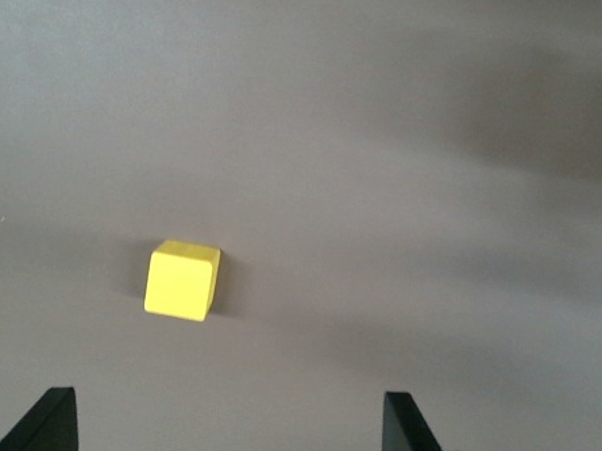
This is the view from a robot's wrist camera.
**my fingertips and the block @ 181,281, less than 580 millimetres apart?**
Yes.

